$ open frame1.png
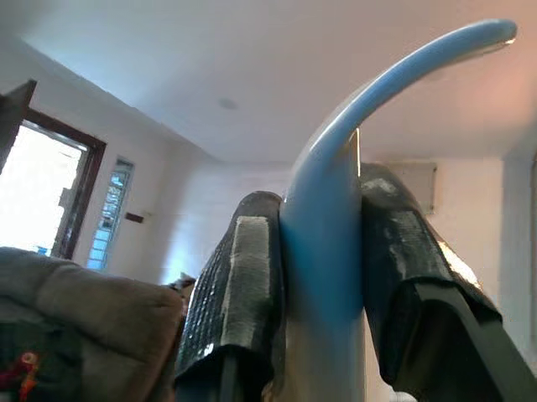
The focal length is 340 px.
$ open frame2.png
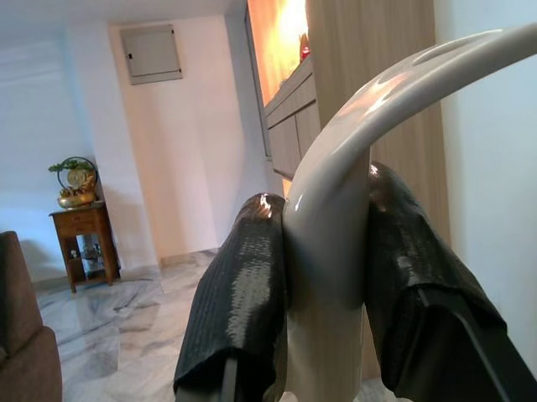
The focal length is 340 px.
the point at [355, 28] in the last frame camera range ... 107.9 cm
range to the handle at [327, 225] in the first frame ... 7.3 cm
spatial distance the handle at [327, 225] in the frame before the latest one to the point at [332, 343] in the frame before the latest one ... 2.8 cm
